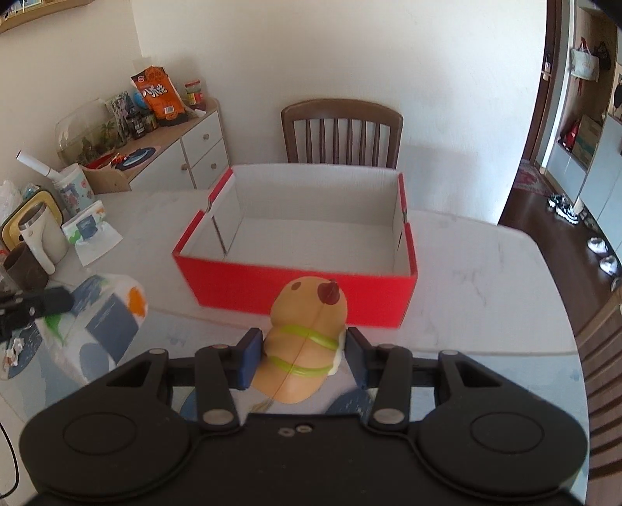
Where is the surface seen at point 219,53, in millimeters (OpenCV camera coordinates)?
(-334, -826, 870)

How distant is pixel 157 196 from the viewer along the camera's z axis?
0.620m

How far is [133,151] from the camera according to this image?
797 mm

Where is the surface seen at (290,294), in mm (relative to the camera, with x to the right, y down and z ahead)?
(-7, 14, 140)

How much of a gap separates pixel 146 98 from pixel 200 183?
425 millimetres

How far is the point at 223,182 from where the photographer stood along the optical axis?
430 mm

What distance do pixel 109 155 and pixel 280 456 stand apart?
104.9cm

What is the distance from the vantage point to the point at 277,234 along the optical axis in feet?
1.606

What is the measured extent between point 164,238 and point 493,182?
1252 mm

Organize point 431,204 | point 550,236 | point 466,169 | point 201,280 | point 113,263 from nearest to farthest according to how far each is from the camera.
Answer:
point 201,280
point 113,263
point 466,169
point 431,204
point 550,236

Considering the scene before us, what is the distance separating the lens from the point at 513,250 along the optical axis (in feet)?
1.415

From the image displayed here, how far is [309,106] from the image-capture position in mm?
953

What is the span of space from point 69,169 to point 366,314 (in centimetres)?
82.2

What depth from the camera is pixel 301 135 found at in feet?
3.485

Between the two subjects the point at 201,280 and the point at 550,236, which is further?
the point at 550,236

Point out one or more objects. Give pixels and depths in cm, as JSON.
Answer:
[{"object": "counter", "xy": [466, 280], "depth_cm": 39.9}, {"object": "toy", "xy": [307, 343], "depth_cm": 13.0}, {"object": "box", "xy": [246, 289], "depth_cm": 33.6}, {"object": "chair", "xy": [343, 109], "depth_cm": 95.0}]

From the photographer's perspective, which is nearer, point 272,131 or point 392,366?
point 392,366

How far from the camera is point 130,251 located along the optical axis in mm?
494
